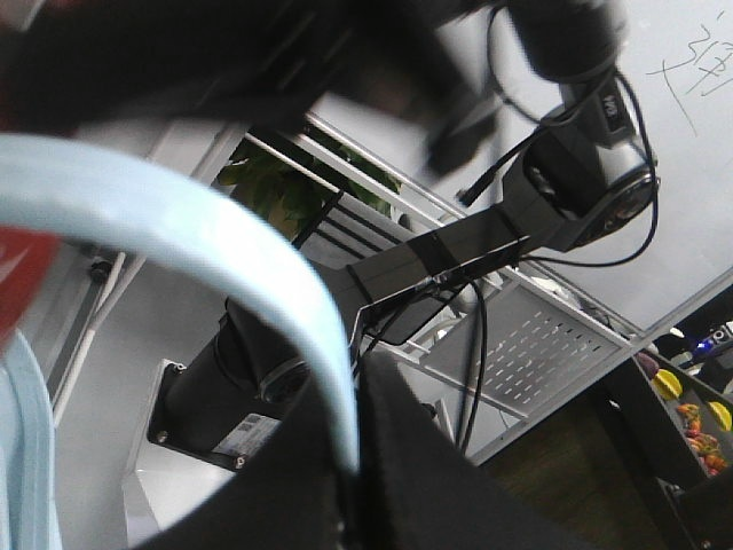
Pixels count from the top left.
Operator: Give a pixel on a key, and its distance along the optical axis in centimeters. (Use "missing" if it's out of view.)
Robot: missing
